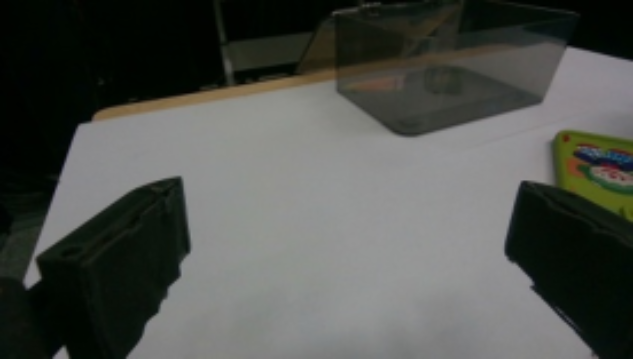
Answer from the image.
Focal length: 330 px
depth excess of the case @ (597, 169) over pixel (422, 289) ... 0.075 m
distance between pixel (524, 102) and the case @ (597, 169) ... 0.146 m
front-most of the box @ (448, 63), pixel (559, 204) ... pixel (559, 204)
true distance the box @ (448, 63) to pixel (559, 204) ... 0.266 m
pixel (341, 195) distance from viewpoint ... 0.265 m
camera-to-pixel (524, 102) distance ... 0.386 m
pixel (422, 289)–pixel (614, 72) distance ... 0.536 m
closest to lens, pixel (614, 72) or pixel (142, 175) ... pixel (142, 175)
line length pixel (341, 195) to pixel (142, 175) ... 0.181 m
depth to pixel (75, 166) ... 0.308 m
